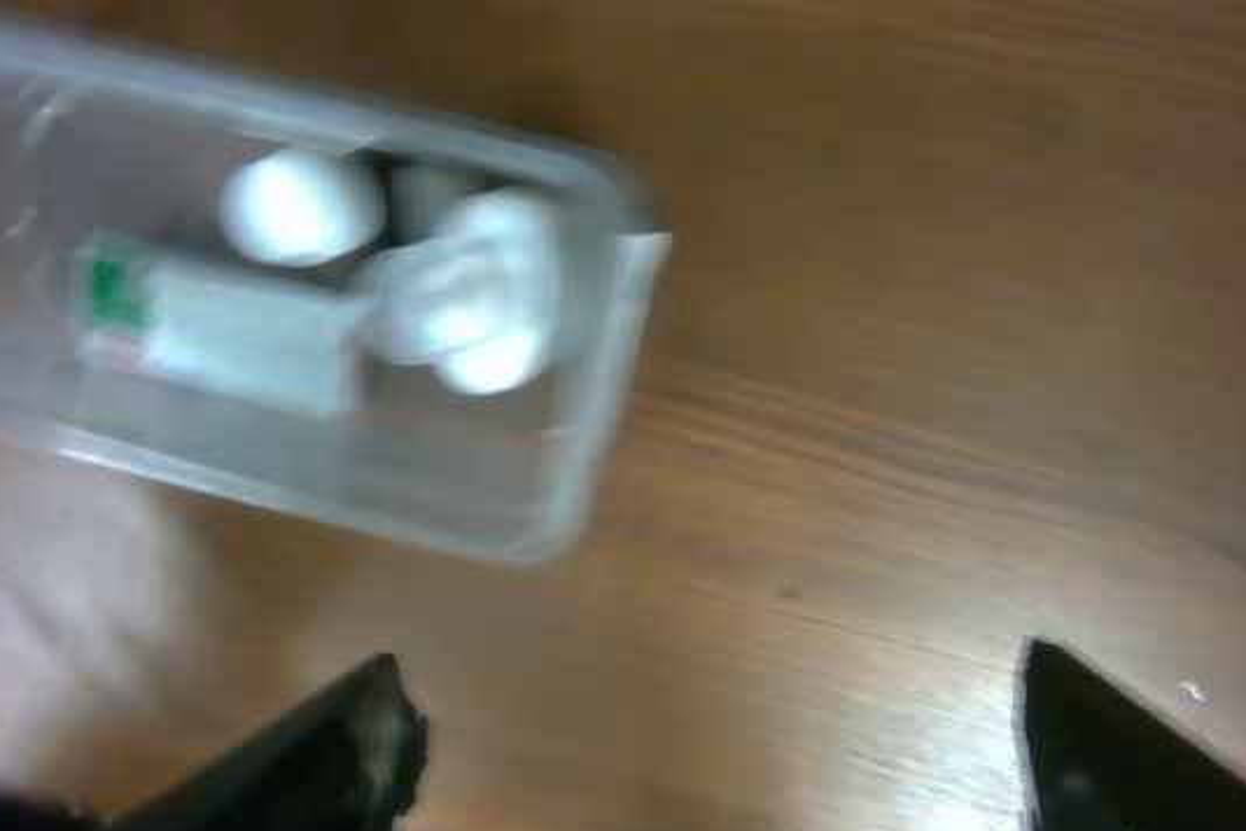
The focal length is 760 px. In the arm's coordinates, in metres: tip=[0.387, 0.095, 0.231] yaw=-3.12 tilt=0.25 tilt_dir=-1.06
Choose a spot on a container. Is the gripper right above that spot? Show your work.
Container: pixel (101, 136)
Spot straight below the gripper: (754, 385)
Gap right in the image ≈ -0.303 m
Gap up in the image ≈ 0.109 m
Image right, in the arm's axes = (cos(yaw), sin(yaw)) = (cos(-3.12), sin(-3.12)) = (-1.000, -0.022)
Image up, in the arm's axes = (-sin(yaw), cos(yaw)) = (0.022, -1.000)
Move = gap right × image right + gap up × image up = -0.303 × (-1.000, -0.022) + 0.109 × (0.022, -1.000) = (0.305, -0.102) m
Goal = tip + move = (0.387, 0.095) + (0.305, -0.102) = (0.692, -0.007) m
Distance to move = √(0.305² + (-0.102)²) = 0.322 m
Lined up (within 0.02 m)? 0.322 ≥ 0.02, so no
